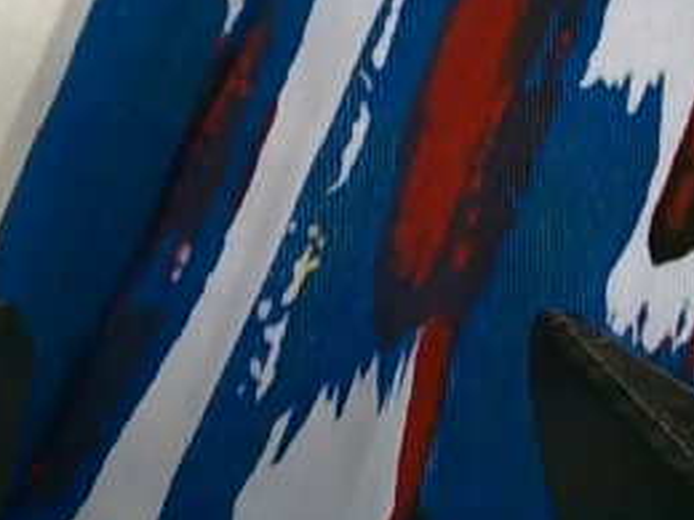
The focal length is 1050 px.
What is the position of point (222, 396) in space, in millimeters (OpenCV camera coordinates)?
(-22, 24, 186)

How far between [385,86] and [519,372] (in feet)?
0.20

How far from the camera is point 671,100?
19.7 centimetres

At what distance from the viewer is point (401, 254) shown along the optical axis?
0.19m

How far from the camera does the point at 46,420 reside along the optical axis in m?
0.18

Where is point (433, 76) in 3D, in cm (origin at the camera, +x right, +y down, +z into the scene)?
(1.5, -3.3, 18.5)

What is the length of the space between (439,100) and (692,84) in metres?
0.05

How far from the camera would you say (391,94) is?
0.602ft

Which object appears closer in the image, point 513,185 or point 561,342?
point 561,342

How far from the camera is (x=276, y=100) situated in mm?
180

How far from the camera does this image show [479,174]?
191 millimetres

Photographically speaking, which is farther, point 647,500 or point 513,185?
point 513,185

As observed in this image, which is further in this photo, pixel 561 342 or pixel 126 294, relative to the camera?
pixel 126 294

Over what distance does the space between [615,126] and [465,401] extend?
58 mm

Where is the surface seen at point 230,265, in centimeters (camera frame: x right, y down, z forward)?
(-2.0, 0.1, 18.3)

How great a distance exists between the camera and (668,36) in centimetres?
19.6

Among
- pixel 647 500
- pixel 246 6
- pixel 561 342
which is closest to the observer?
pixel 647 500

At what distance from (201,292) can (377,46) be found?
5.3cm

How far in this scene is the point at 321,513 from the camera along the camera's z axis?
196 mm

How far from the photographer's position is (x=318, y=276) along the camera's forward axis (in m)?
0.19

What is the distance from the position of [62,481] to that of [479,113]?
9.9 centimetres

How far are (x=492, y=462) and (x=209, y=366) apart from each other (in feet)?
0.19

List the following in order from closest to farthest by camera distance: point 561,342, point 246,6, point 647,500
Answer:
point 647,500
point 561,342
point 246,6
